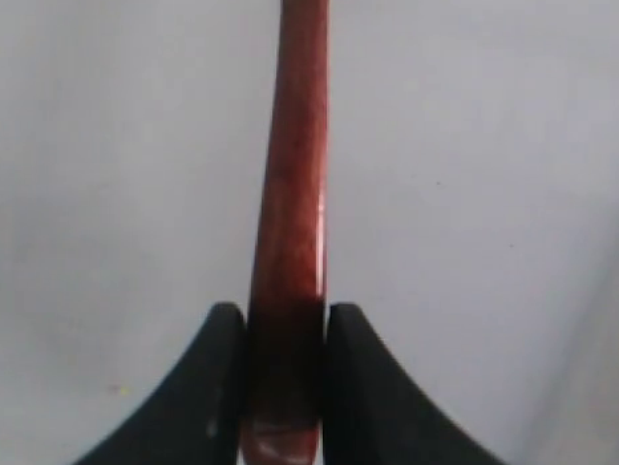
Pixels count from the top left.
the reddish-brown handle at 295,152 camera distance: 11.1 centimetres
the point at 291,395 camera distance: 10.3 centimetres
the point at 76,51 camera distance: 13.0 centimetres
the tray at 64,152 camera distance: 13.5 centimetres
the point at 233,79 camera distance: 13.5 centimetres
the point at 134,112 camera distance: 13.5 centimetres
